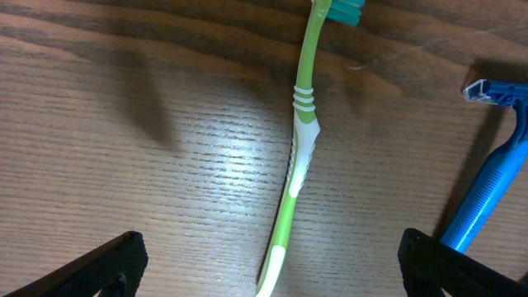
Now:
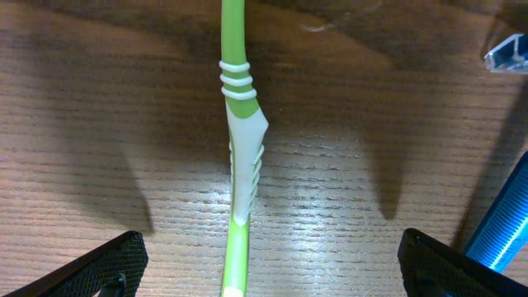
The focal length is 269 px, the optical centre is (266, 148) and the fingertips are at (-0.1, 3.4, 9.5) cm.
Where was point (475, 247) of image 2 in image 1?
[453, 224]
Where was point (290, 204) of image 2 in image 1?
[324, 186]
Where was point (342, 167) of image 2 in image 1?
[363, 161]
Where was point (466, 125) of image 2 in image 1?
[450, 136]
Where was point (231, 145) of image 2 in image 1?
[295, 141]
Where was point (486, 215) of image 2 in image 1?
[461, 202]
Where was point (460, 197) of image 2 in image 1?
[445, 187]
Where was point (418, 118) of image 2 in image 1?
[418, 129]
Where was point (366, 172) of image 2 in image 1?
[380, 165]
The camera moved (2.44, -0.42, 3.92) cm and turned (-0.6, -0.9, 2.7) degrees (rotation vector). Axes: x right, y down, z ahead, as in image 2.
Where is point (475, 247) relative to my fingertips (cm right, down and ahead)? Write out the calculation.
In image 1: (453, 224)
Lens distortion: small
With the camera's turn undone = (453, 224) rotated by (0.6, 0.9, -2.7) degrees = (462, 213)
Disparity in y = 213 - 247 = -34 px
Pixels from centre = 213 - 148 = 65 px
Depth = (focal length · move down - pixels from centre · move ahead) / disparity = (269 · (-0.42) - 65 · 3.92) / (-34) = (-112.98 - 254.8) / (-34) = -367.78 / (-34) = 10.8 cm
Right of the camera = (x - centre x) · depth / focal length = (475 - 266) · 10.8 / 269 = 8.4 cm
Down from the camera = (y - centre y) · depth / focal length = (247 - 148) · 10.8 / 269 = 4.0 cm
From the fingertips = (right, down, depth) - fingertips = (8.4, 4.0, 10.8) - (-0.1, 3.4, 9.5) = (8.5, 0.6, 1.3) cm
Between the fingers? no
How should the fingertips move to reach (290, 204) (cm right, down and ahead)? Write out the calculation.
In image 1: (324, 186)
Lens distortion: small
With the camera's turn undone = (324, 186) rotated by (0.6, 0.9, -2.7) degrees = (330, 180)
Disparity in x = 330 - 290 = 40 px
Pixels from centre = 330 - 266 = 64 px
Depth = (focal length · move right - pixels from centre · move ahead) / disparity = (269 · 2.44 - 64 · 3.92) / 40 = (656.36 - 250.88) / 40 = 405.48 / 40 = 10.1 cm
Right of the camera = (x - centre x) · depth / focal length = (290 - 266) · 10.1 / 269 = 0.9 cm
Down from the camera = (y - centre y) · depth / focal length = (204 - 148) · 10.1 / 269 = 2.1 cm
From the fingertips = (right, down, depth) - fingertips = (0.9, 2.1, 10.1) - (-0.1, 3.4, 9.5) = (1.0, -1.3, 0.6) cm
Between the fingers? maybe
